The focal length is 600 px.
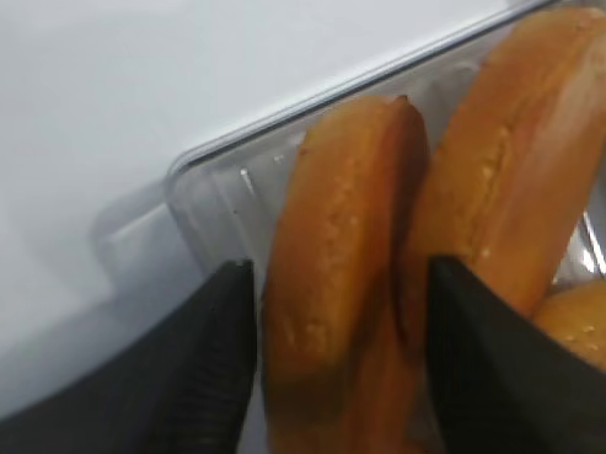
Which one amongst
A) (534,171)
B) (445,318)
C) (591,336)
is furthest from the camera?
(591,336)

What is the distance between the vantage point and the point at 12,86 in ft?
0.579

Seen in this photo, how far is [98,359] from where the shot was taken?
20.1cm

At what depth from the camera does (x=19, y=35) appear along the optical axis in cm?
17.3

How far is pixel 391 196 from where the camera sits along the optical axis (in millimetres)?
126

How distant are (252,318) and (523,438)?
6.0 centimetres

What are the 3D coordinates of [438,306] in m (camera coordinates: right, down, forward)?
(0.024, 0.014, 0.109)

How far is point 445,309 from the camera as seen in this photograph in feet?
0.341

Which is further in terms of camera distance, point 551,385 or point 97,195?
point 97,195

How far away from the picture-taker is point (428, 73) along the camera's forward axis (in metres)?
0.187

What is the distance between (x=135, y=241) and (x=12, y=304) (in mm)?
41

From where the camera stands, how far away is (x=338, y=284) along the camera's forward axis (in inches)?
4.08

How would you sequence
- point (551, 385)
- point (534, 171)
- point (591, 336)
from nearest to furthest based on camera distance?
1. point (551, 385)
2. point (534, 171)
3. point (591, 336)

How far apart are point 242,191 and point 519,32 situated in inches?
3.77

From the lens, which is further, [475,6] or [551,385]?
[475,6]

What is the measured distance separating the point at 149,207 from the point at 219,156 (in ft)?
0.088

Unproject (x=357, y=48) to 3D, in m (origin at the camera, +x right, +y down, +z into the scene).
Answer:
(0.017, -0.056, 0.184)

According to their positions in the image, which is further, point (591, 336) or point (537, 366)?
point (591, 336)

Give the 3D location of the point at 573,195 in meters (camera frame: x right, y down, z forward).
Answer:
(0.073, -0.009, 0.160)

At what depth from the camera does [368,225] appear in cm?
11.1

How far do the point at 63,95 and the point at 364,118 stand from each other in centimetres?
10.0

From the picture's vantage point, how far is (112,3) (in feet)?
0.569

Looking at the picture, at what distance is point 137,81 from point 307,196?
3.62 inches
